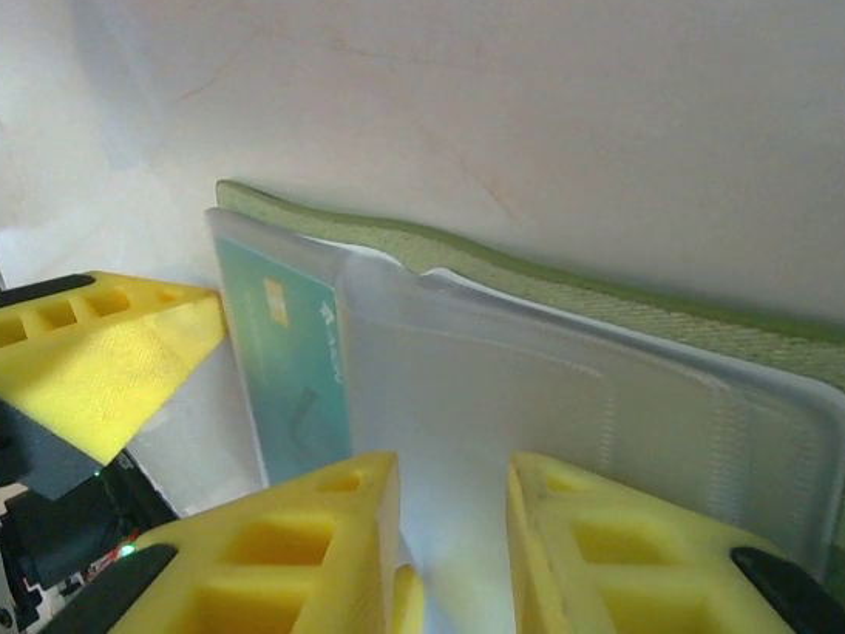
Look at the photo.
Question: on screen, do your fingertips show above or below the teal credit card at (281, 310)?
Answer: below

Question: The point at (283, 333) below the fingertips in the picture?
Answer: no

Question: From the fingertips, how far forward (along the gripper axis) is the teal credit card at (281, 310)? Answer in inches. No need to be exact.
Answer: 2

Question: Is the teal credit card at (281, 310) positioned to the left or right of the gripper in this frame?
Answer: left

